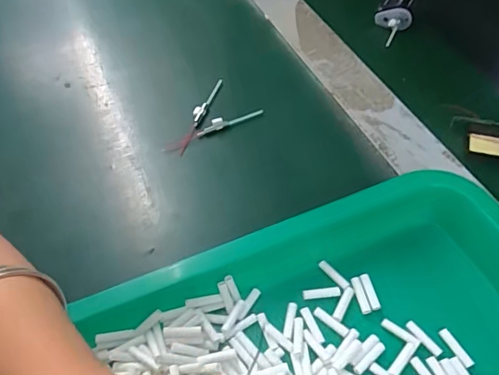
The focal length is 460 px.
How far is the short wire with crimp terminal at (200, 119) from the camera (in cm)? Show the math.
Opposite edges: (220, 77), (180, 153)
Physical size ≈ 7.4 cm
Apparent size = sqrt((220 - 180)^2 + (153 - 77)^2) = 86 px
Distance from the camera = focal length * physical size / apparent size = 460 * 7.4 / 86 = 39.6 cm
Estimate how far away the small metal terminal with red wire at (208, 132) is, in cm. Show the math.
Opposite edges: (169, 152), (260, 109)
Physical size ≈ 8.5 cm
Apparent size = sqrt((260 - 169)^2 + (152 - 109)^2) = 101 px
Distance from the camera = focal length * physical size / apparent size = 460 * 8.5 / 101 = 38.7 cm
